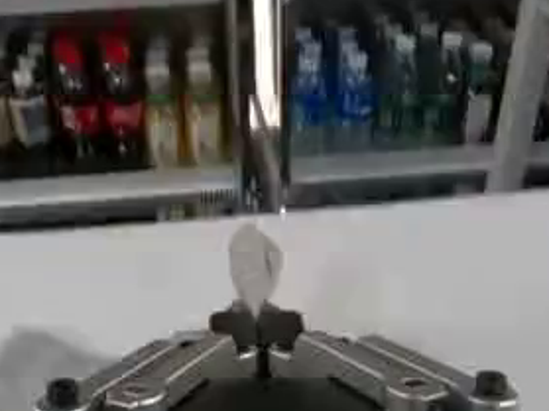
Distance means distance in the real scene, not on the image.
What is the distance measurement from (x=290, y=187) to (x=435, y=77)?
1.023 ft

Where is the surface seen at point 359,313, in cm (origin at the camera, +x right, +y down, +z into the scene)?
(3.5, 4.4, 27.3)

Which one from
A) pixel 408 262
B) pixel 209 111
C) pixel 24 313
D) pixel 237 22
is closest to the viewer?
pixel 24 313

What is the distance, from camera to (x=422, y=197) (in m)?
1.177

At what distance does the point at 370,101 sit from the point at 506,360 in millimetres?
896

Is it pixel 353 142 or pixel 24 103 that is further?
pixel 353 142

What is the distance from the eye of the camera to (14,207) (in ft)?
3.480

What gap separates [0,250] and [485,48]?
97.9cm

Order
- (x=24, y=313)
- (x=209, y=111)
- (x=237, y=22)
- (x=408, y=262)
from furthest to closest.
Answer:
(x=209, y=111) > (x=237, y=22) > (x=408, y=262) > (x=24, y=313)

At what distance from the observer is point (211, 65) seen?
3.544 ft

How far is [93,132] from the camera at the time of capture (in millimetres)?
1081

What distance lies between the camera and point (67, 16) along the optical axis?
114.8 centimetres

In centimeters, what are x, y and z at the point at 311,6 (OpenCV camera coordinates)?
(7.0, -37.7, 122.8)

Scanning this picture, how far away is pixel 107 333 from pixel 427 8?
111.3 cm

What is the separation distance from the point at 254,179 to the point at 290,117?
4.99 inches

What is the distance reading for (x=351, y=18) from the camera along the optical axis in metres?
1.232

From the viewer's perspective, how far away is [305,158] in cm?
114.1

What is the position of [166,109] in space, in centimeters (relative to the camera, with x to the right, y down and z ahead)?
(-18.1, -16.0, 107.1)

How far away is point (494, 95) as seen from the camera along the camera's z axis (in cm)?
114.5

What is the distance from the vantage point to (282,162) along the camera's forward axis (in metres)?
1.069

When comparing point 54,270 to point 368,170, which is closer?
point 54,270

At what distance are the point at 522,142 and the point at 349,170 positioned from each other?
0.283 m

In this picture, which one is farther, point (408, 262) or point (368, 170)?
point (368, 170)
